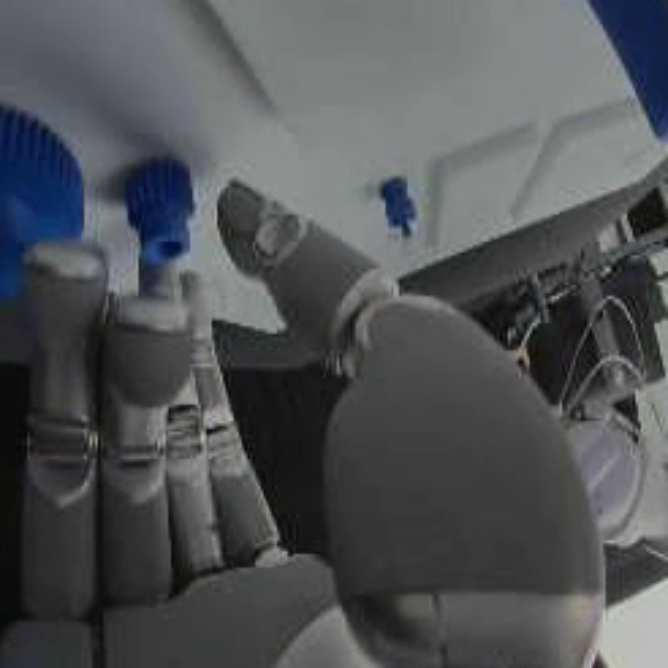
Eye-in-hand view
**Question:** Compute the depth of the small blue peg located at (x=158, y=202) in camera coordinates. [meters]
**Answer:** 0.093

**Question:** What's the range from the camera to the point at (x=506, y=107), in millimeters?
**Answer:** 127

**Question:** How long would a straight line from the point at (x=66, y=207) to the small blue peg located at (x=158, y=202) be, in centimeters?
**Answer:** 2.6

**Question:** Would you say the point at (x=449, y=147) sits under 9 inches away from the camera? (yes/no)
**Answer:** Yes

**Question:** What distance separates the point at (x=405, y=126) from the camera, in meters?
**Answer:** 0.124

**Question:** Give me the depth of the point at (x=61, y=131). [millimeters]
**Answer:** 70

